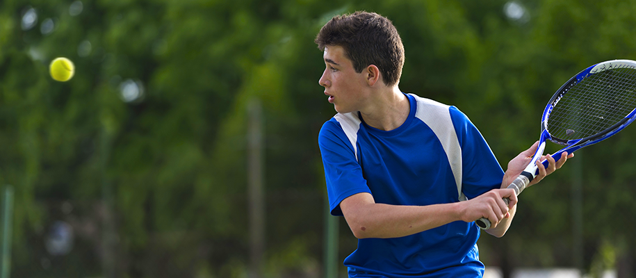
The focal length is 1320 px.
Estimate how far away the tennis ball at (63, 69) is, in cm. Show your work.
Endpoints: (48, 69), (75, 69)
Physical size ≈ 25.6 cm
Apparent size = 75 − 48 = 27 px
Depth = focal length × physical size ÷ apparent size = 1320 × 25.6 ÷ 27 = 1251.6 cm
